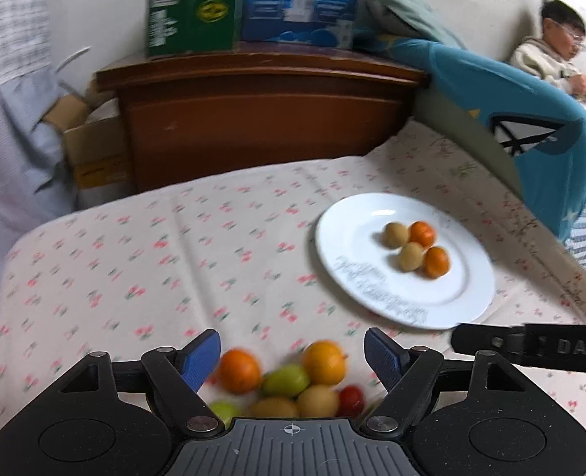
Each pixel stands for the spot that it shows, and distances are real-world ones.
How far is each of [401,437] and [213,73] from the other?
0.399 m

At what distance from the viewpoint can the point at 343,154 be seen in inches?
19.29

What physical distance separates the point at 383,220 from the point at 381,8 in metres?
0.414

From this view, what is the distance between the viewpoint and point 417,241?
0.311 meters

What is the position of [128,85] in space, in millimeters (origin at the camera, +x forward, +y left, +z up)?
(312, 204, 195)

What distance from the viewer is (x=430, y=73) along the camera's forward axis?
41.0 cm

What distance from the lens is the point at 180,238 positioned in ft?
1.003

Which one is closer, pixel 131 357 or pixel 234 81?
pixel 131 357

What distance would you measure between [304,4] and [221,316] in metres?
0.597

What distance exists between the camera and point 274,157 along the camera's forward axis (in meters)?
0.461

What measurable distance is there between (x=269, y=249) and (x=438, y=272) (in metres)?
0.173

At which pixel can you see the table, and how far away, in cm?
[127,264], 27.2 cm

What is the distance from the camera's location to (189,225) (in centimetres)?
32.1

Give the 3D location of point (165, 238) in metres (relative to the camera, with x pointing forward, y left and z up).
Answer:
(0.303, 0.133, 0.001)

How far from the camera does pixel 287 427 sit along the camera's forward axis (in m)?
0.058

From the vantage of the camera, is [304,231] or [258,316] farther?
[304,231]

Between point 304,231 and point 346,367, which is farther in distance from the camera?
point 304,231

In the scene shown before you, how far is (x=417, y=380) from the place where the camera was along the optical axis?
73mm
